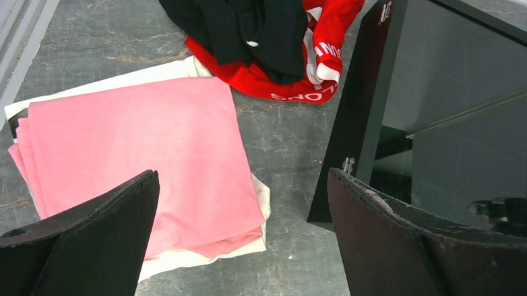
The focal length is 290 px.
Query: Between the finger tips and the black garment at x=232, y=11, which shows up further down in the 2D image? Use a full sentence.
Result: In the 2D image, the finger tips appear further down.
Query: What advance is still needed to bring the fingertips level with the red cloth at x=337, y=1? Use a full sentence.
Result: Along the tool axis, the red cloth at x=337, y=1 sits beyond the tool tip by 311 millimeters.
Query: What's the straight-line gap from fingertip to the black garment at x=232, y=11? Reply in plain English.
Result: Straight-line range from the fingertips to the black garment at x=232, y=11: 286 millimeters.
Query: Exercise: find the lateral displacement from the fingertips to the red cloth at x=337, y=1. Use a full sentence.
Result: Seen from the wrist camera, the red cloth at x=337, y=1 is offset from the fingertips by 127 millimeters right.
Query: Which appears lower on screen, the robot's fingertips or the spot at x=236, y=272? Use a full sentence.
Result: In the 2D image, the spot at x=236, y=272 appears lower than the robot's fingertips.
